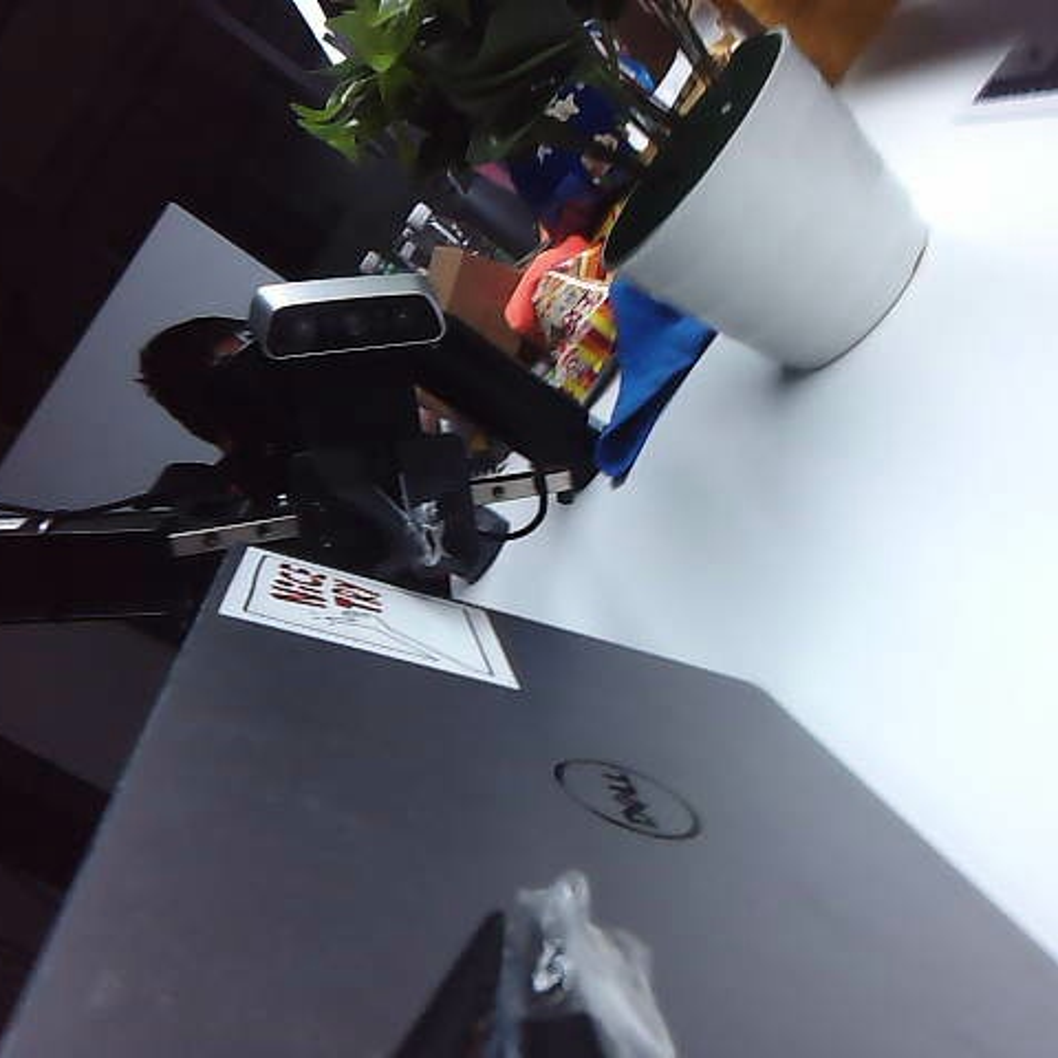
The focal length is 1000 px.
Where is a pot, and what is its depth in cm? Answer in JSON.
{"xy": [779, 199], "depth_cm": 45.9}
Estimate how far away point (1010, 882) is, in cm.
28.9
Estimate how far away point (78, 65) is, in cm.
304.1
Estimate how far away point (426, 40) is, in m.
0.393
